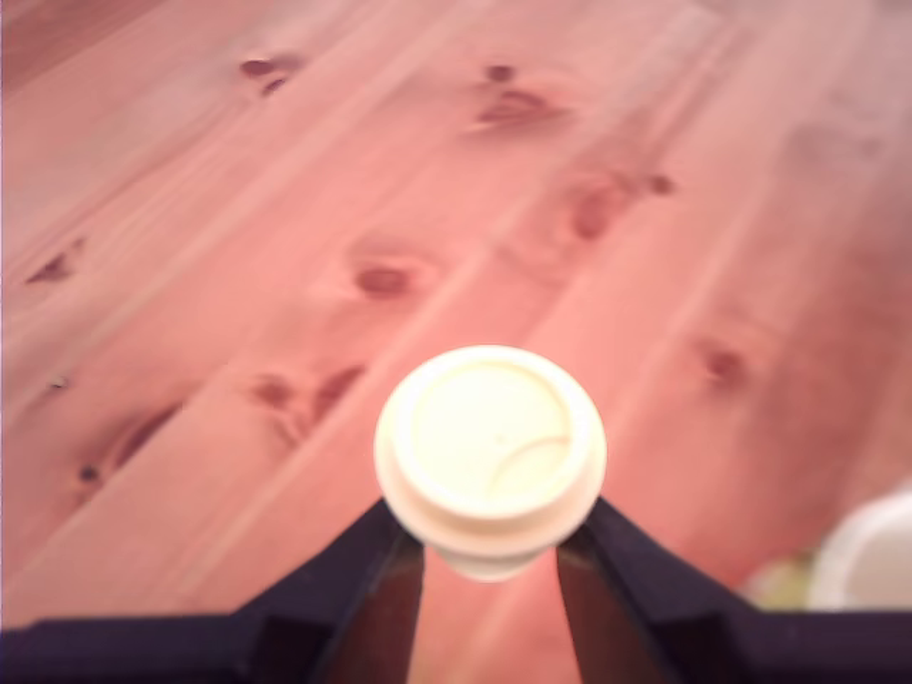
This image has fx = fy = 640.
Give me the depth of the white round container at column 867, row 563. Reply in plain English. From the viewpoint of this photo, the white round container at column 867, row 563 is 8.0 inches away.
